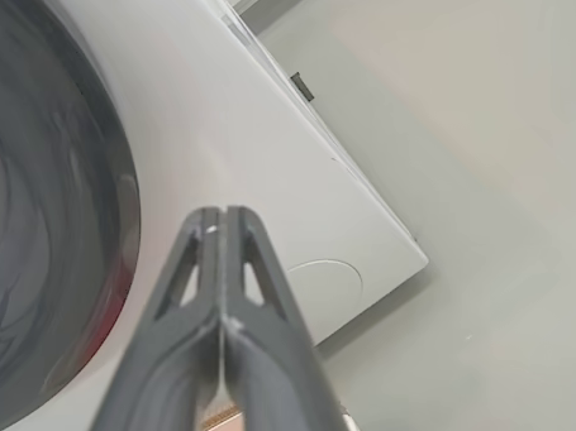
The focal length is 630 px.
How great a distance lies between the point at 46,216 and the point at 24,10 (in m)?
0.144

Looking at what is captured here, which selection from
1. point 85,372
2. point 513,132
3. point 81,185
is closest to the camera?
point 81,185

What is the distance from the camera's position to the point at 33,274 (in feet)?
1.455

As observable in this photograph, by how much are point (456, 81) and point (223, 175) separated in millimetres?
418

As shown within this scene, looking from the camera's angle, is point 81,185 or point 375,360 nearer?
point 81,185

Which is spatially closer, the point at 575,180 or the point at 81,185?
the point at 81,185

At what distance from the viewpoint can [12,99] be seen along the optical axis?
370mm

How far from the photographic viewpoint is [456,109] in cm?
75.1

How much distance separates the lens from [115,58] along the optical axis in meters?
0.396

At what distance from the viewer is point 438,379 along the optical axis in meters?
0.574

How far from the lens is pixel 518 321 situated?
562 mm

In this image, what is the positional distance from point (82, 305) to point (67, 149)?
130 mm

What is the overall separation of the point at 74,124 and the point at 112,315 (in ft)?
0.547

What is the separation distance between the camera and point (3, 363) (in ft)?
1.547

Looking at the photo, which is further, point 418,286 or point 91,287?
point 418,286

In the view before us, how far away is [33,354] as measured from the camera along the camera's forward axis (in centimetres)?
47.4

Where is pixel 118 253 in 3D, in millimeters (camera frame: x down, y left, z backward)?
(27, 124, -448)

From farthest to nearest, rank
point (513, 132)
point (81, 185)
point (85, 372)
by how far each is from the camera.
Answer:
1. point (513, 132)
2. point (85, 372)
3. point (81, 185)

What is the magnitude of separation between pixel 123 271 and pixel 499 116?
0.459 metres

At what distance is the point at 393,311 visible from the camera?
0.642m

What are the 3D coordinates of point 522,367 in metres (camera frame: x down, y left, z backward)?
(0.127, -0.196, -0.536)

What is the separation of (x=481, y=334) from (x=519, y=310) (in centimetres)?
3.9

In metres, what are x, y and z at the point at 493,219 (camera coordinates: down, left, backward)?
(0.003, -0.203, -0.636)
